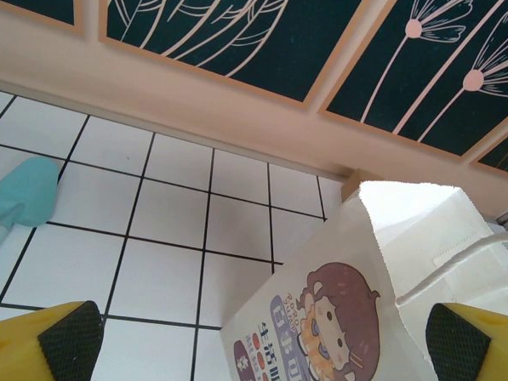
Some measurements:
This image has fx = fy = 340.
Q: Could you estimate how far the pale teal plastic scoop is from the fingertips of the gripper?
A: 40.6 cm
